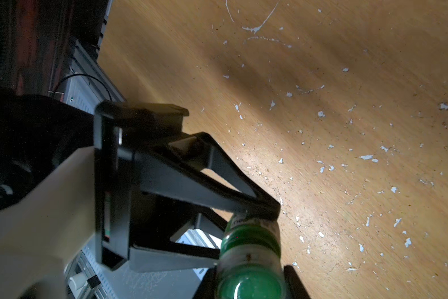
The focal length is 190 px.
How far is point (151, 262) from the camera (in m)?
0.117
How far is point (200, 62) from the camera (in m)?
0.316
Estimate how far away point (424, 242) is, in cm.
21.7
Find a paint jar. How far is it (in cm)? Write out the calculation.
Position in the image: (250, 287)
Edge pixels: (218, 264), (281, 268)
Size in pixels = √((281 − 218)² + (268 − 264)²) = 63 px
Actual size ≈ 2.7 cm
Depth = focal length × actual size / size in pixels = 190 × 2.7 / 63 = 8.1 cm
